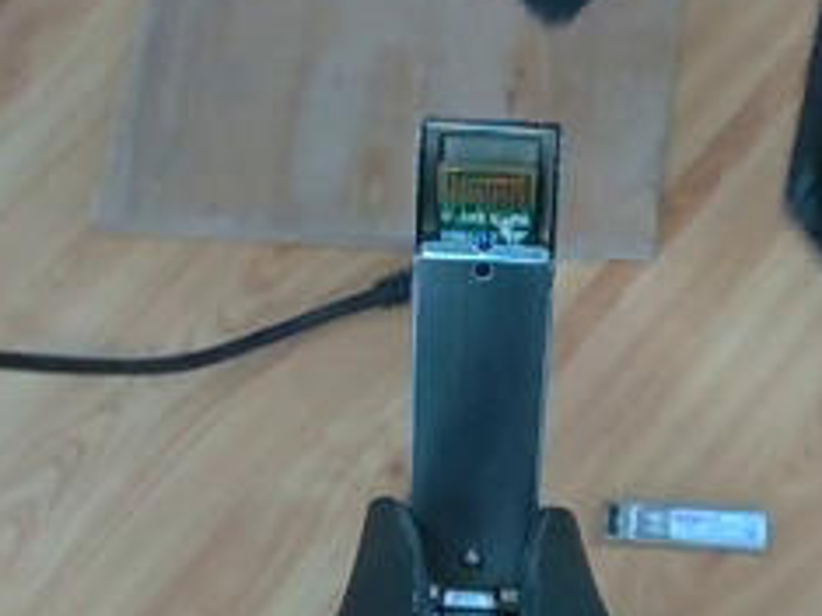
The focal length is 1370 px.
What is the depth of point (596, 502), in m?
0.48
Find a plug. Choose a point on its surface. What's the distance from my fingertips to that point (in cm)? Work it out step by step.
Where the fingertips would meet: pixel (482, 541), depth ≈ 14.9 cm
Plug: pixel (487, 362), depth ≈ 13.3 cm
Ahead = object depth − fingertip depth = 13.3 − 14.9 = -1.6 cm
Right of the fingertips ≈ 0.1 cm
Down from the fingertips ≈ -2.0 cm
Straight-line distance = √(ahead² + right² + down²) = √((-1.6)² + 0.1² + (-2.0)²) = 2.6 cm
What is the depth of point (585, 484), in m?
0.48
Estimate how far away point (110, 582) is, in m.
0.49
